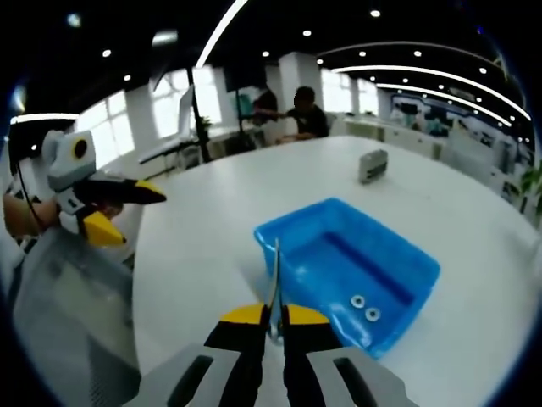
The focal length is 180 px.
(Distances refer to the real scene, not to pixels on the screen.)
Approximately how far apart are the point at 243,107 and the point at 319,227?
174.8cm

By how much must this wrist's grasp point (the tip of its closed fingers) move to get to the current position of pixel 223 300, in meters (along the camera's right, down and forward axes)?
(-0.060, 0.031, 0.051)

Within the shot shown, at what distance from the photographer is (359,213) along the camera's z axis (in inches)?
7.71

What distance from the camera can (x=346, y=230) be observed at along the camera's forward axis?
0.22 m

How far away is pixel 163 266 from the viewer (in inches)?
8.76

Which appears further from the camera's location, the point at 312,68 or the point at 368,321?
the point at 312,68

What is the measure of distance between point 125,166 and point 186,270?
4246mm

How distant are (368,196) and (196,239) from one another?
339mm

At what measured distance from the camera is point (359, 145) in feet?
2.44

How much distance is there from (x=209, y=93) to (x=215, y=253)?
4.19 meters

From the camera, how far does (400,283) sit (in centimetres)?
15.2

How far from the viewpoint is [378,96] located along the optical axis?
4.35 meters

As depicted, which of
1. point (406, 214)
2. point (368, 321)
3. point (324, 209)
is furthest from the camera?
point (406, 214)

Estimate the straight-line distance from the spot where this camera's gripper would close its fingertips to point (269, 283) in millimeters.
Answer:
69

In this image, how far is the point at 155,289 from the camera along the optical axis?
0.19 meters

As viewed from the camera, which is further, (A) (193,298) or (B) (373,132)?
(B) (373,132)

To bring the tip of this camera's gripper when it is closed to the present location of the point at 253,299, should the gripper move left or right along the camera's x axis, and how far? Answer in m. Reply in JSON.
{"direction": "left", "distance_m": 0.025}

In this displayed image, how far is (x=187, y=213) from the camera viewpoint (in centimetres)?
34.8

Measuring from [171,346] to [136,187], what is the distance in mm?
187

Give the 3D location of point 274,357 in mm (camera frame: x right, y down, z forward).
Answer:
(1, 123, 121)

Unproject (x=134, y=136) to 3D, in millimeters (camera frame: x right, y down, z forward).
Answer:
(-2971, -1696, 2675)

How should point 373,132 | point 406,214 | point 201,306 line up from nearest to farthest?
1. point 201,306
2. point 406,214
3. point 373,132

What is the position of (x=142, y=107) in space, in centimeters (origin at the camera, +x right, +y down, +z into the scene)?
(-275.2, -229.7, 247.6)

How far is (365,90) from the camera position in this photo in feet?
14.15

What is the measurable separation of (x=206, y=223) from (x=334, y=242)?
22.0 cm

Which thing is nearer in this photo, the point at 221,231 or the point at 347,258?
the point at 347,258

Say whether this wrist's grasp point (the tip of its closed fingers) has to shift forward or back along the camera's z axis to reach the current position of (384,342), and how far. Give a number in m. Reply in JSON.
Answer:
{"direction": "back", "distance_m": 0.048}
